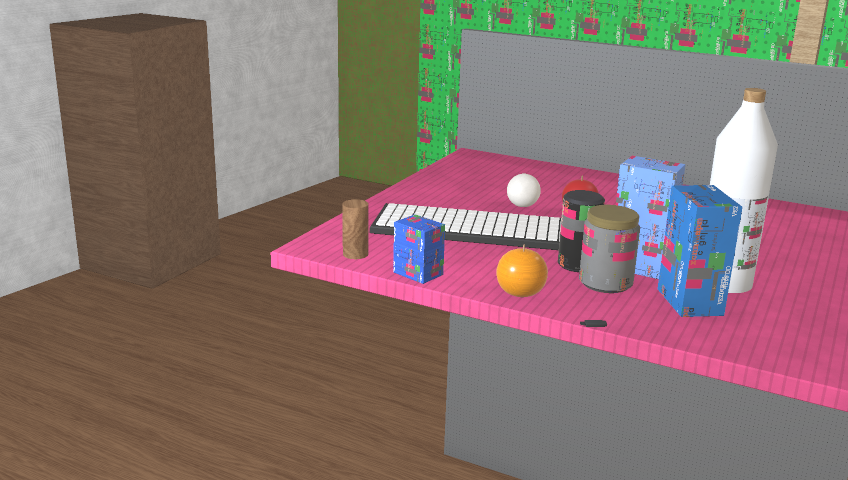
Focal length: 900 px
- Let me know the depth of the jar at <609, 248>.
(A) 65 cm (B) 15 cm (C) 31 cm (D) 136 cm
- (D) 136 cm
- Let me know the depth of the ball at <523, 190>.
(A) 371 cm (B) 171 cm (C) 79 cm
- (B) 171 cm
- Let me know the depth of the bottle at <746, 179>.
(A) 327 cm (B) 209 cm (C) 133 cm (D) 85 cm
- (C) 133 cm
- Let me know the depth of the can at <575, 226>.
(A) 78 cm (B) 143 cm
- (B) 143 cm
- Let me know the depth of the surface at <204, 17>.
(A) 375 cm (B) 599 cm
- (A) 375 cm
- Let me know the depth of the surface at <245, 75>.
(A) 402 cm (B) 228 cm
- (A) 402 cm
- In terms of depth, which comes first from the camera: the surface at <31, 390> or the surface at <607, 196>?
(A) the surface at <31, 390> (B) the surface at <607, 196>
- (B) the surface at <607, 196>
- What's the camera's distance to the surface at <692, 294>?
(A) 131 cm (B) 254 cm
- (A) 131 cm
